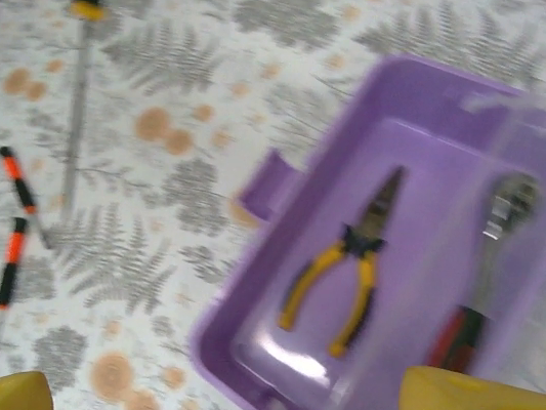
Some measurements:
Are the jaws located left of the pliers at pixel (360, 241) in this frame? Answer: Yes.
To reach the pliers at pixel (360, 241), which way would the long screwdriver at pixel (87, 8) need to slide across the image, right or left? Answer: Right.
The long screwdriver at pixel (87, 8) won't move. To reach it, does the pliers at pixel (360, 241) go up or down in the image? Answer: Up.
moving the gripper 0.1 m forward: do the fingertips end up past the pliers at pixel (360, 241)? Answer: No.
